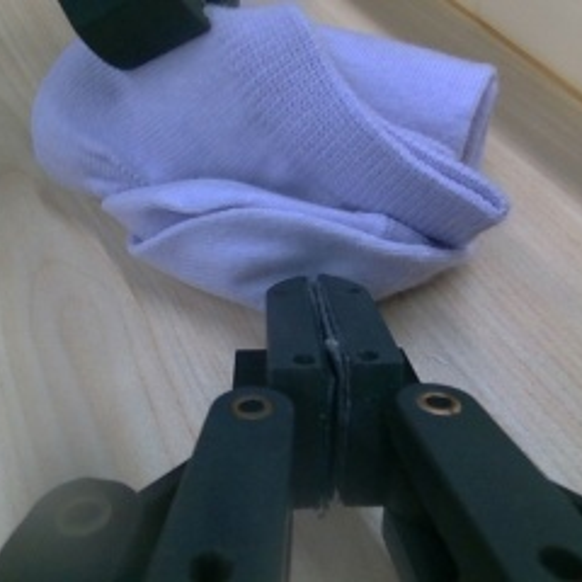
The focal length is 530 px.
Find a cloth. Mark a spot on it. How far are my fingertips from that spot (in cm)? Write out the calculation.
Where the fingertips would meet: pixel (307, 321), depth: about 11.2 cm
Cloth: pixel (275, 151), depth: about 10.3 cm
Ahead = object depth - fingertip depth = 10.3 - 11.2 = -0.9 cm
Right of the fingertips: about -0.7 cm
Down from the fingertips: about -3.4 cm
Total distance = sqrt(ahead^2 + right^2 + down^2) = sqrt((-0.9)^2 + (-0.7)^2 + (-3.4)^2) = 3.6 cm
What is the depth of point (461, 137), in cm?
10.5
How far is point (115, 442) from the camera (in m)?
0.107
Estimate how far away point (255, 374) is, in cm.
8.0
